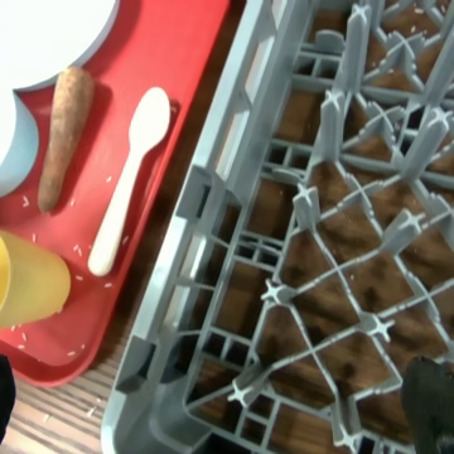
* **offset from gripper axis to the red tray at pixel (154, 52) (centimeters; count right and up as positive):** [-4.9, 6.1]
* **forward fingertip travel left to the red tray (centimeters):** 31.7
